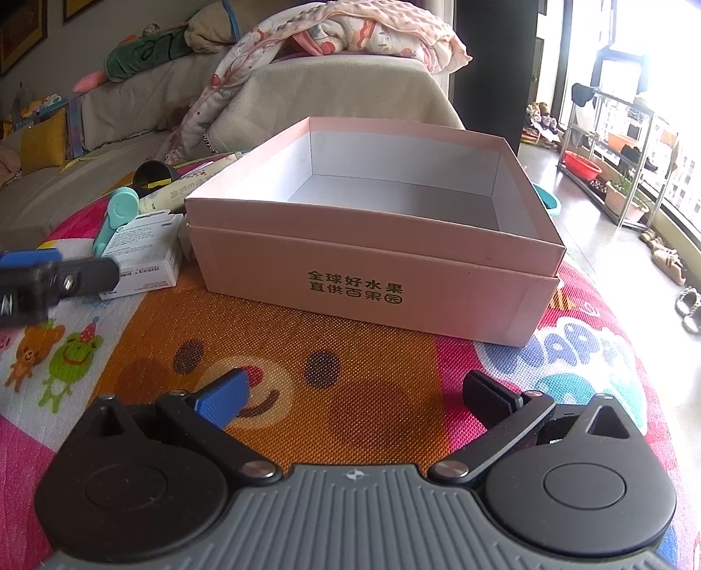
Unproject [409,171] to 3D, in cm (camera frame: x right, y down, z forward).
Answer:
(5.4, -12.3, 30.3)

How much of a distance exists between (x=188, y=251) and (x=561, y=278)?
0.281 meters

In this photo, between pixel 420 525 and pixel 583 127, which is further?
pixel 583 127

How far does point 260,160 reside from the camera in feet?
0.726

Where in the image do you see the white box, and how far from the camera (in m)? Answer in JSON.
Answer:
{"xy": [145, 254], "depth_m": 0.190}

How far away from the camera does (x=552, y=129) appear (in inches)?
95.19

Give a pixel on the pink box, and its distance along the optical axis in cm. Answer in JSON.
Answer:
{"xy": [373, 280], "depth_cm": 16.0}

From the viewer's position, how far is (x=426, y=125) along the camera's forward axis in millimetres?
270

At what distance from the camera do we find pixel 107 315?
0.180 m

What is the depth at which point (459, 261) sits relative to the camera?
141 mm

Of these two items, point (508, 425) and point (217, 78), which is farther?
point (217, 78)

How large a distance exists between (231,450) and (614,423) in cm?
9.7

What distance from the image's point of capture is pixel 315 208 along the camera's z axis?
14.3 centimetres

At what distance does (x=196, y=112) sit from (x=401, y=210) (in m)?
0.397

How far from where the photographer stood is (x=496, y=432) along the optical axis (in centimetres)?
6.7

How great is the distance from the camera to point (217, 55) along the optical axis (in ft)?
2.547

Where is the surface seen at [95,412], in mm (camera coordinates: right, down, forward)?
(-67, 30, 61)

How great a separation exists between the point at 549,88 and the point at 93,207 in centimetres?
381.5

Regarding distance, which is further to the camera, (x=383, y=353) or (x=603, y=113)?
(x=603, y=113)
